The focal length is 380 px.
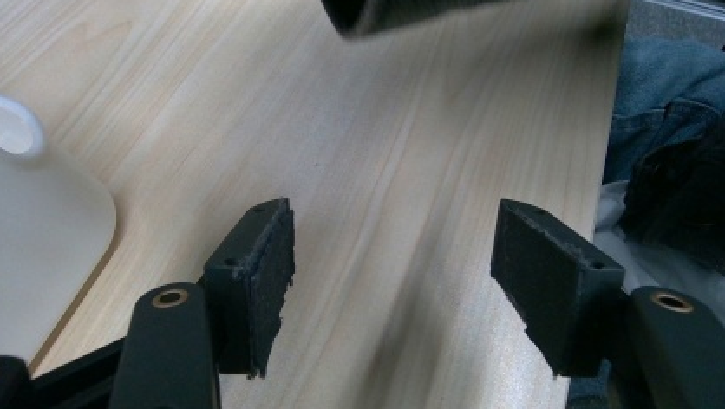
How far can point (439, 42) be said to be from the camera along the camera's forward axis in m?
0.185

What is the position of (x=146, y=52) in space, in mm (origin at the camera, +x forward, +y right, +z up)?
(182, -106, 74)

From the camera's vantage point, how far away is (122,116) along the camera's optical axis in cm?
16.7

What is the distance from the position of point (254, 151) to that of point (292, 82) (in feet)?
0.131

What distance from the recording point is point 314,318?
0.134m

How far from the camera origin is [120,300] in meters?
0.136

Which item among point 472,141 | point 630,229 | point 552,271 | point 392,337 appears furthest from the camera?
point 630,229

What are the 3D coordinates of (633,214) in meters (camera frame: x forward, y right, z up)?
(0.258, 0.187, -0.007)

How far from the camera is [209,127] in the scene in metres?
0.165

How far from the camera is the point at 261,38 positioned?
0.186 metres

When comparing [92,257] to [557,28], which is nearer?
[92,257]

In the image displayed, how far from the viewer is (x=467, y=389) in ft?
0.411

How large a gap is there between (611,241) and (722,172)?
0.072 metres

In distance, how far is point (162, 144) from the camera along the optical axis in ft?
0.531

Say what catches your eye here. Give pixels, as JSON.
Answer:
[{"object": "dark sleeve", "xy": [401, 9]}]

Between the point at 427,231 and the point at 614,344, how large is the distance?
83 mm

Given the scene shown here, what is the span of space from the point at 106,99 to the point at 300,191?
104 mm

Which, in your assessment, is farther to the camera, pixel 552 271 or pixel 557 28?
pixel 557 28
